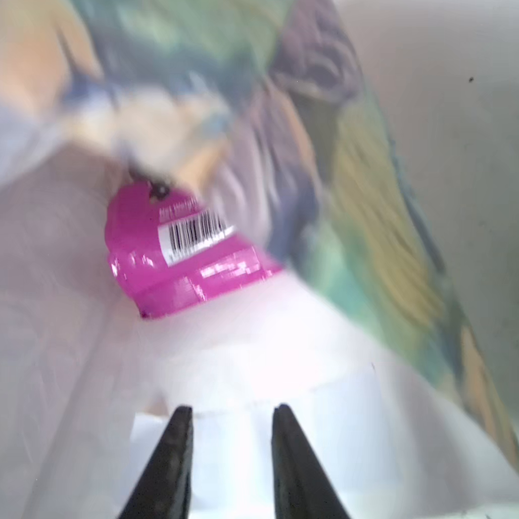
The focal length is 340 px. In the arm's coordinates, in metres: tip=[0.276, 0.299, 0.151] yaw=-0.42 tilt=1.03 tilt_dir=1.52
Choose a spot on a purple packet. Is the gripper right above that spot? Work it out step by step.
Purple packet: pixel (181, 258)
Where the gripper would land: (351, 419)
Offset right in the picture ≈ -0.080 m
Offset up in the picture ≈ 0.086 m
Picture right, in the arm's axes = (cos(yaw), sin(yaw)) = (cos(-0.42), sin(-0.42)) = (0.913, -0.408)
Picture up, in the arm's axes = (-sin(yaw), cos(yaw)) = (0.408, 0.913)
Move = offset right × picture right + offset up × picture up = -0.080 × (0.913, -0.408) + 0.086 × (0.408, 0.913) = (-0.038, 0.111) m
Target = tip + move = (0.276, 0.299) + (-0.038, 0.111) = (0.238, 0.410) m
Distance to move = √((-0.038)² + 0.111²) = 0.117 m
Lined up (within 0.02 m)? 0.117 ≥ 0.02, so no
